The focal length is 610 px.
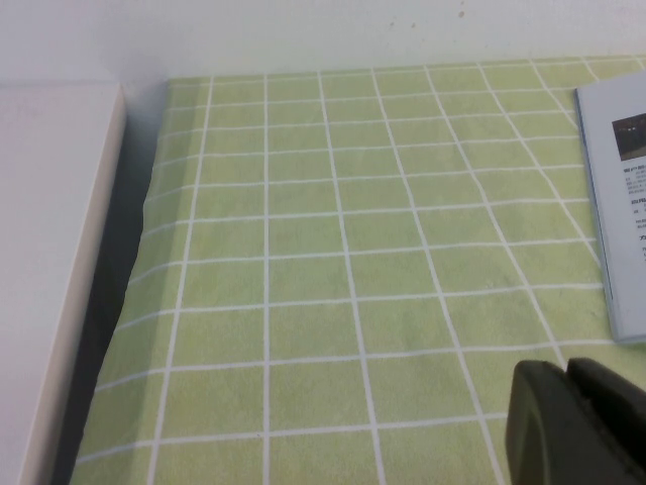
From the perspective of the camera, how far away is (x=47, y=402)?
31.4 cm

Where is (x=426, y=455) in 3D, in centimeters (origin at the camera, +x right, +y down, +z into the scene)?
(4.8, 9.2, 27.6)

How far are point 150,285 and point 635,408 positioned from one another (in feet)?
1.027

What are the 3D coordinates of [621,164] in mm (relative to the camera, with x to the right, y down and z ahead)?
(214, -61, 436)

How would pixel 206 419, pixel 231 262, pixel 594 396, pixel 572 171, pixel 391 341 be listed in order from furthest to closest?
pixel 572 171 → pixel 231 262 → pixel 391 341 → pixel 206 419 → pixel 594 396

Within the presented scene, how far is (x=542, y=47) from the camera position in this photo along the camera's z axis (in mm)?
591

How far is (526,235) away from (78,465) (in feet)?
0.941

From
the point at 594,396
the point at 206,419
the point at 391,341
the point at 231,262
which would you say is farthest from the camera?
the point at 231,262

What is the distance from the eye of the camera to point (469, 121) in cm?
50.6

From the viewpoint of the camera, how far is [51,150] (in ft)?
1.602

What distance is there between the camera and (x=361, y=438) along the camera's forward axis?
0.284 meters

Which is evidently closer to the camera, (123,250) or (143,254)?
(143,254)

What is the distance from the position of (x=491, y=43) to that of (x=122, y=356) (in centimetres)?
45.1

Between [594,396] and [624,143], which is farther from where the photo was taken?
[624,143]

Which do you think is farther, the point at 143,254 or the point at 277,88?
the point at 277,88

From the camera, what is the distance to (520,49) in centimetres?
59.0

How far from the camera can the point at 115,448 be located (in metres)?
0.283

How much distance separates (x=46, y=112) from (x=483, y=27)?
40.2 centimetres

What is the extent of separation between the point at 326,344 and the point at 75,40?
1.301 ft

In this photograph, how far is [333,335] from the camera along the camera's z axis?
0.331m

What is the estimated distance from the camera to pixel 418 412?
0.293 m

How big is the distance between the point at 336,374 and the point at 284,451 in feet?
0.162

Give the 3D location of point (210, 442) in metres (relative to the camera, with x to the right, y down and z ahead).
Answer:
(-0.050, 0.089, 0.284)
